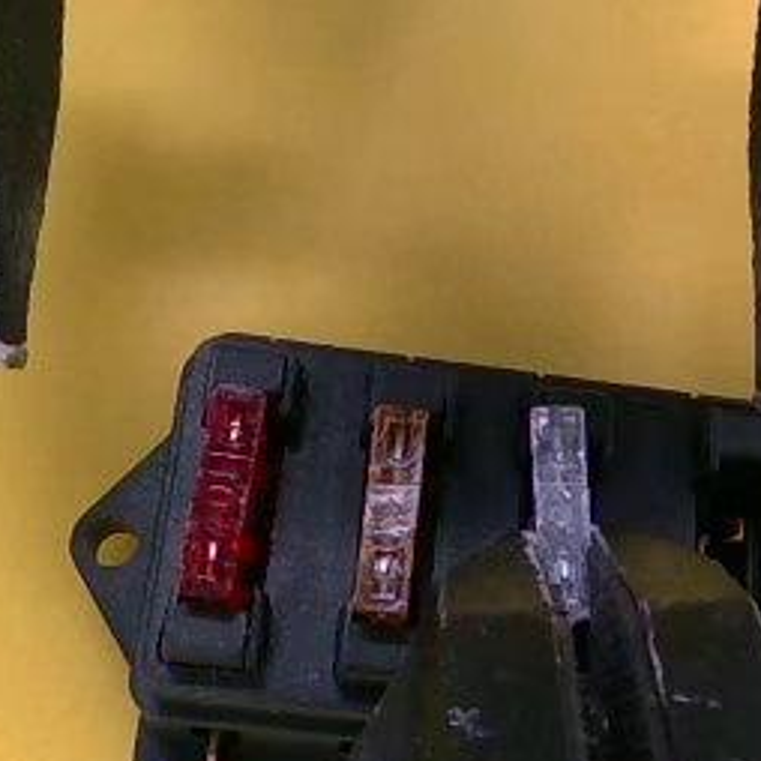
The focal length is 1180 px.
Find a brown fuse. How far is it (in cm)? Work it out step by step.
Pixel: (393, 507)
Edges: (379, 623), (403, 406)
Span in the image = sqrt((403 - 379)^2 + (623 - 406)^2) = 218 px
True span: about 2.2 cm
Depth = focal length * true span / span in the image = 1180 * 2.2 / 218 = 11.9 cm
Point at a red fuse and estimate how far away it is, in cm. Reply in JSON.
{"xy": [232, 495], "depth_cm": 11.2}
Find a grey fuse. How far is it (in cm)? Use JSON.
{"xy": [555, 456], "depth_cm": 11.1}
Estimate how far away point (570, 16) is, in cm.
16.5
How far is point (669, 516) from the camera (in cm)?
12.0
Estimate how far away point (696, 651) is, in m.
0.07
